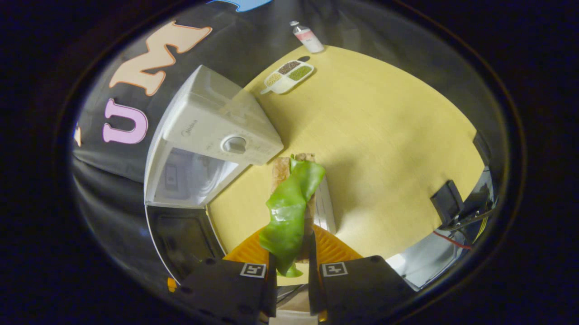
- what is distance of the long green lettuce leaf located at (288, 210) to the camera
[A] 10.4 cm [B] 22.4 cm [C] 4.9 cm
- [A] 10.4 cm
- What's the range from the camera to point (399, 126)?
[A] 46.3 cm [B] 21.7 cm
- [B] 21.7 cm
- Compare point (364, 153) with the white microwave located at (216, 131): which one is closer to the camera?
[A] the white microwave located at (216, 131) [B] point (364, 153)
- [A] the white microwave located at (216, 131)
- Find which of point (239, 148) and point (319, 119) lies farther from the camera.
[A] point (319, 119) [B] point (239, 148)
- [A] point (319, 119)
- Q: distance between the long green lettuce leaf located at (288, 210) and the white microwave located at (216, 131)?
[A] 32.4 cm [B] 18.2 cm
- [B] 18.2 cm
- Find the distance between point (399, 126) and point (239, 148).
[A] 31.3 cm [B] 53.3 cm [C] 90.9 cm [D] 18.3 cm
- [A] 31.3 cm
- Tell me how far into the scene point (218, 239) sits, measured from the camera.
[A] 41.3 cm [B] 19.5 cm
- [A] 41.3 cm
